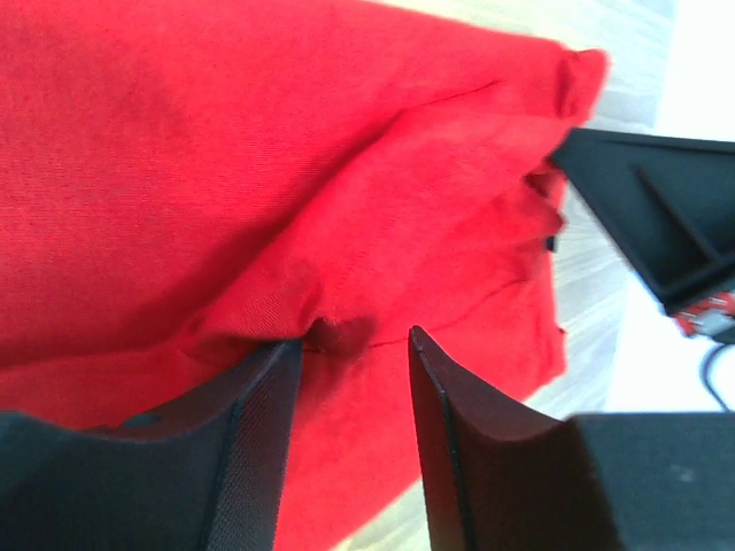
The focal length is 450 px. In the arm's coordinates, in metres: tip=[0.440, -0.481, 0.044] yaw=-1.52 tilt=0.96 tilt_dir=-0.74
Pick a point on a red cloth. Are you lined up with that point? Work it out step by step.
Red cloth: at (233, 175)
Where the gripper would land if lowered vertically: (341, 333)
Gap right in the picture ≈ -0.030 m
Gap up in the picture ≈ 0.053 m
Picture right, in the arm's axes = (cos(yaw), sin(yaw)) = (cos(-1.52), sin(-1.52)) = (0.051, -0.999)
Picture up, in the arm's axes = (-sin(yaw), cos(yaw)) = (0.999, 0.051)
Move = gap right × picture right + gap up × picture up = -0.030 × (0.051, -0.999) + 0.053 × (0.999, 0.051) = (0.051, 0.033) m
New position = tip + move = (0.440, -0.481) + (0.051, 0.033) = (0.491, -0.448) m
Distance to move = √(0.051² + 0.033²) = 0.061 m
Lined up (within 0.02 m)? 0.061 ≥ 0.02, so no
